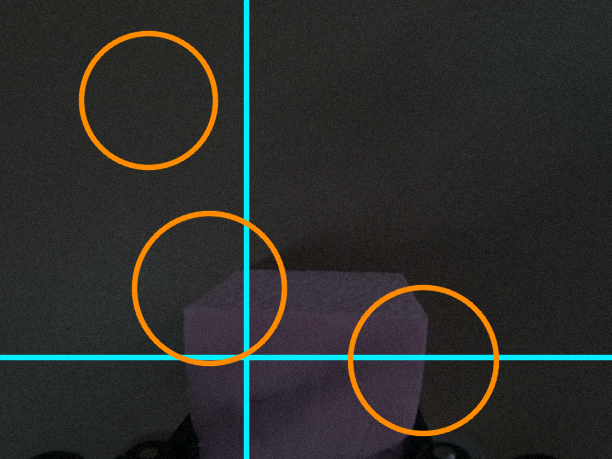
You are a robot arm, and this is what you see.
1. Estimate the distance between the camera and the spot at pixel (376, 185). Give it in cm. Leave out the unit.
17.3
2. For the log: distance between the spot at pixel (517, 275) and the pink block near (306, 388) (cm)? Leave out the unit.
9.6
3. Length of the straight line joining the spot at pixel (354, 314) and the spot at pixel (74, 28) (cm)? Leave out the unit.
14.4
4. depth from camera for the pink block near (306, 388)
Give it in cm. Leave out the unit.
11.9
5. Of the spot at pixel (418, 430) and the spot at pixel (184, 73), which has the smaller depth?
spot at pixel (418, 430)
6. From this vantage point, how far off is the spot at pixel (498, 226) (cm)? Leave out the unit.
17.1
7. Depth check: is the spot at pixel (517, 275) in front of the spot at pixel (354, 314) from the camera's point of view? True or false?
False.
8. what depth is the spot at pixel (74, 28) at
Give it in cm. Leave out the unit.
17.8
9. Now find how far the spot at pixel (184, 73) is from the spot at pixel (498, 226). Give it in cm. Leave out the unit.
12.5
